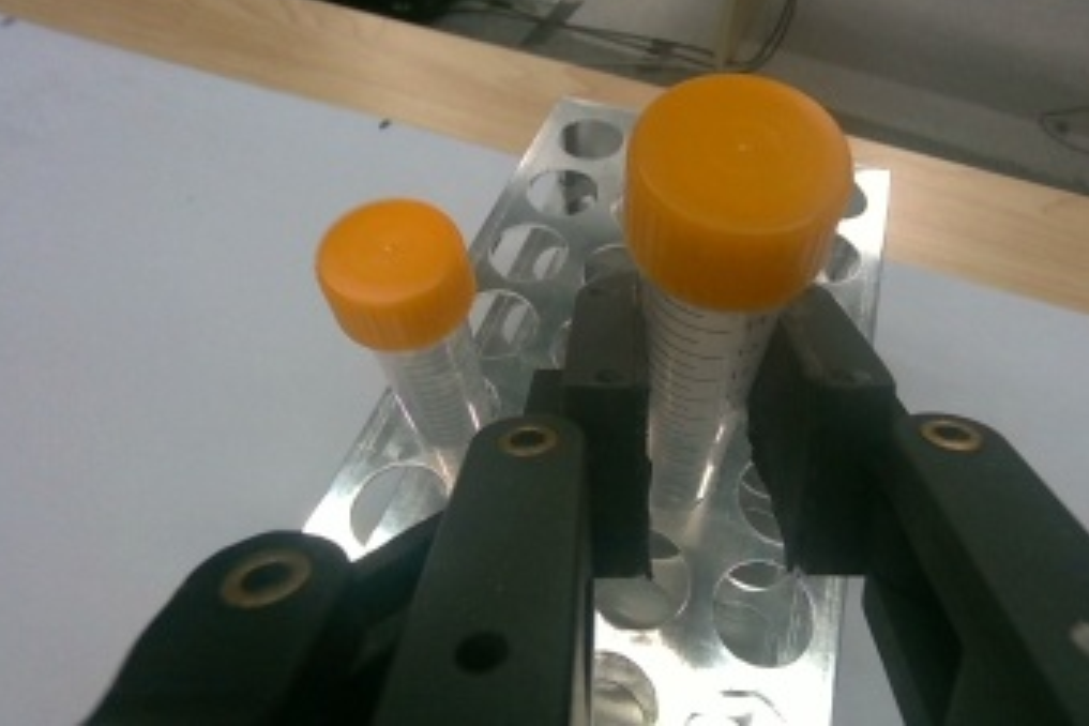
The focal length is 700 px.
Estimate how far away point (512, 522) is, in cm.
6.1
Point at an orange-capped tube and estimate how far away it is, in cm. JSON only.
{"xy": [737, 155], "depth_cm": 5.8}
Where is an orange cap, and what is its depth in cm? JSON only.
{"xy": [396, 274], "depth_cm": 9.7}
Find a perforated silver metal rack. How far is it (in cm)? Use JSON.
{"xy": [717, 634], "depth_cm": 12.3}
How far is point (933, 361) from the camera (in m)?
0.255
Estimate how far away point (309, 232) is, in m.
0.267
